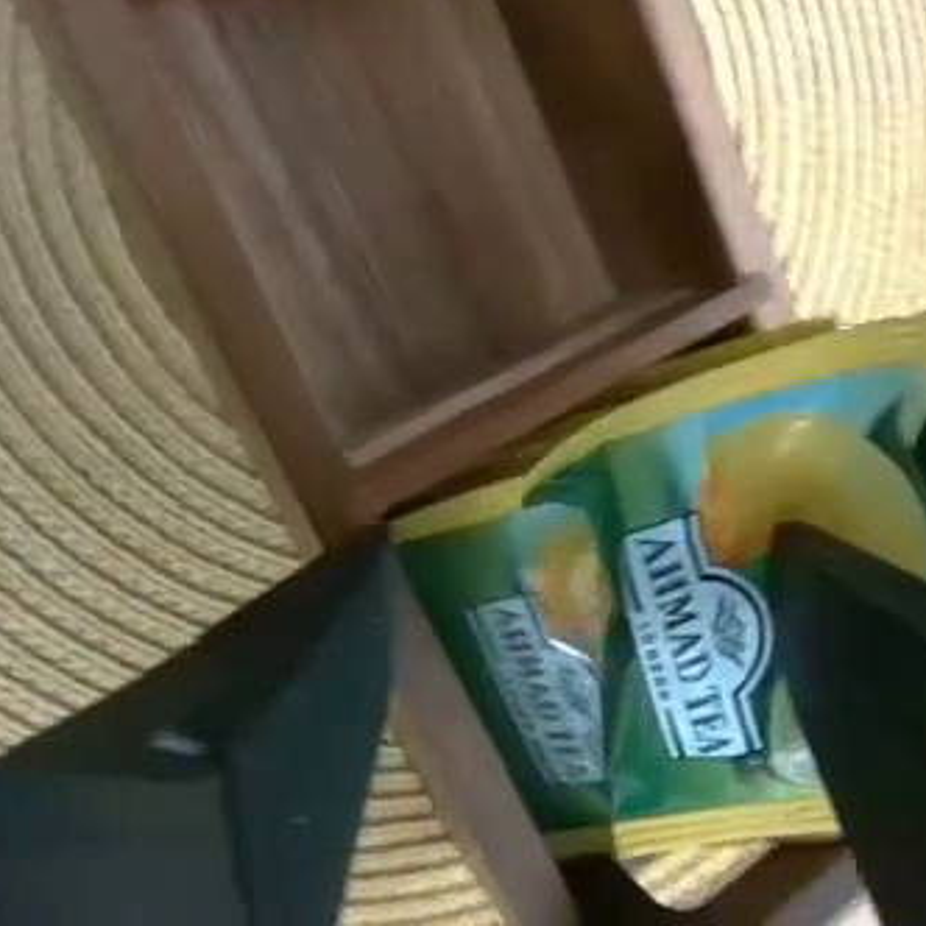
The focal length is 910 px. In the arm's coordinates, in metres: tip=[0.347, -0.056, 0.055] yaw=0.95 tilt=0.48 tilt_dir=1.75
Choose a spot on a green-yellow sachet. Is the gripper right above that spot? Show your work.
Green-yellow sachet: pixel (871, 481)
Where the gripper would land: (609, 578)
Gap right in the image ≈ 0.021 m
Gap up in the image ≈ 0.013 m
Image right, in the arm's axes = (cos(yaw), sin(yaw)) = (cos(0.95), sin(0.95)) = (0.582, 0.813)
Image up, in the arm's axes = (-sin(yaw), cos(yaw)) = (-0.813, 0.582)
Move = gap right * image right + gap up * image up = 0.021 * (0.582, 0.813) + 0.013 * (-0.813, 0.582) = (0.002, 0.025) m
Target = tip + move = (0.347, -0.056) + (0.002, 0.025) = (0.349, -0.031) m
Distance to move = sqrt(0.002^2 + 0.025^2) = 0.025 m
Lined up (within 0.02 m)? 0.025 >= 0.02, so no
